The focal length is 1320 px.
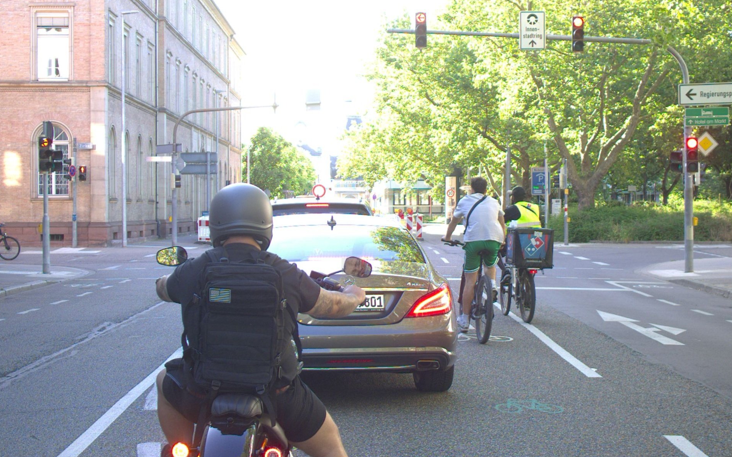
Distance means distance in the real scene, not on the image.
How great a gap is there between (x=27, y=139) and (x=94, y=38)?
4410mm

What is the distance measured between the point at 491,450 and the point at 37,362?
21.4ft

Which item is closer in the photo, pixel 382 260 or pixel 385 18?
pixel 382 260

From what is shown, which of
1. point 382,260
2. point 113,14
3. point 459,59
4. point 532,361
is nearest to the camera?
point 382,260

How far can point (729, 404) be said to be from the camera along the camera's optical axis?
1034cm

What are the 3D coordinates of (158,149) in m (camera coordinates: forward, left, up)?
(57.51, 9.07, 3.42)

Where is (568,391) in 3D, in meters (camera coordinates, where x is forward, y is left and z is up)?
(10.89, -1.67, -1.34)

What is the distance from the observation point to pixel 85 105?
48.3 meters

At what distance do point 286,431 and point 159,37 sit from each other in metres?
54.6

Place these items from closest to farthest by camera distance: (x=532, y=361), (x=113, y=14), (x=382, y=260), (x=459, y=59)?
(x=382, y=260)
(x=532, y=361)
(x=113, y=14)
(x=459, y=59)

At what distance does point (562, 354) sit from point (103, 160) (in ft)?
121

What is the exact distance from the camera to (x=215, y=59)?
76.2m

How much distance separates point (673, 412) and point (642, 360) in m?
3.35

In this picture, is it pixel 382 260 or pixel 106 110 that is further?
pixel 106 110

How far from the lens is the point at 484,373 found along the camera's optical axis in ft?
39.2

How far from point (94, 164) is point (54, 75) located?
3712 mm

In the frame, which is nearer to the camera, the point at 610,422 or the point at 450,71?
the point at 610,422

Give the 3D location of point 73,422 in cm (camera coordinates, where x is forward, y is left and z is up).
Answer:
(936, 207, -137)

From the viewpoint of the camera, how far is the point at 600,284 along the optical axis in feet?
86.2

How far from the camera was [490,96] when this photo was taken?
69.1 m

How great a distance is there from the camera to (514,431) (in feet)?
29.4

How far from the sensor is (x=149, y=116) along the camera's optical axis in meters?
55.4

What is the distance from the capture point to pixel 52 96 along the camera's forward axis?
158ft
